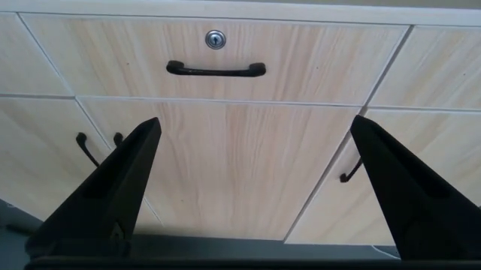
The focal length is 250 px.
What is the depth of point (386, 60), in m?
0.28
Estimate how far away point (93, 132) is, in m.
0.39
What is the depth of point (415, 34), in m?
0.25
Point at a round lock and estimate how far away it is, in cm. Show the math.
Position in the image: (216, 39)
Edge pixels: (205, 39), (225, 39)
Size in the image = 225 - 205 = 20 px
Physical size ≈ 2.0 cm
Distance = focal length · physical size / size in the image = 250 · 2.0 / 20 = 25.0 cm
